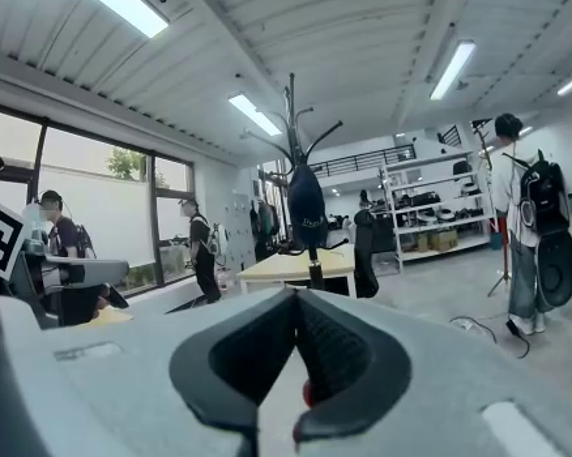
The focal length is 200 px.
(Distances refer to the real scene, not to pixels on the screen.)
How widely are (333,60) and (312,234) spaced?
85.44 inches

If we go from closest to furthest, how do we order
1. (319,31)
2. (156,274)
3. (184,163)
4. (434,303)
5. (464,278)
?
1. (319,31)
2. (434,303)
3. (464,278)
4. (156,274)
5. (184,163)

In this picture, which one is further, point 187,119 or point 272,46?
point 187,119

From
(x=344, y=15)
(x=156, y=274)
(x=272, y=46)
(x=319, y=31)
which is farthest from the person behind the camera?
(x=156, y=274)

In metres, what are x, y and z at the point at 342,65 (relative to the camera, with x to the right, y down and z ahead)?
(0.653, -1.885, 1.759)

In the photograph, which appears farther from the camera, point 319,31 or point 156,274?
point 156,274

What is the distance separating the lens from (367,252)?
1725 millimetres

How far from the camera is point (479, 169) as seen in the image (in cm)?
254.0

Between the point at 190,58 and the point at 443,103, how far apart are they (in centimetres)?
405.0

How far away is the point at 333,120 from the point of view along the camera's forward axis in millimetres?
3189

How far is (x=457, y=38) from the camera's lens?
107.1cm

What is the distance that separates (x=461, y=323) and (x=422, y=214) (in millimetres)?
2404

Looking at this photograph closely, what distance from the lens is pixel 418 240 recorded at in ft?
10.234

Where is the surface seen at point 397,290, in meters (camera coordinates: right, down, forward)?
(1.460, 0.874, 2.406)

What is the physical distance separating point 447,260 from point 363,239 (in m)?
2.250

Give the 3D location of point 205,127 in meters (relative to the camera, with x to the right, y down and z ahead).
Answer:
(-1.371, -1.631, 2.885)

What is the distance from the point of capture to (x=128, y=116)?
197.0cm

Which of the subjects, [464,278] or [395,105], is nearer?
[464,278]

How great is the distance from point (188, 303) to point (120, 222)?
1562 millimetres

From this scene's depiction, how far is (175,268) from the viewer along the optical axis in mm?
3207

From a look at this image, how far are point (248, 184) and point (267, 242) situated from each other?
1570mm

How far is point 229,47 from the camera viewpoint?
1.226 metres

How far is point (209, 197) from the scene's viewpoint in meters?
3.654
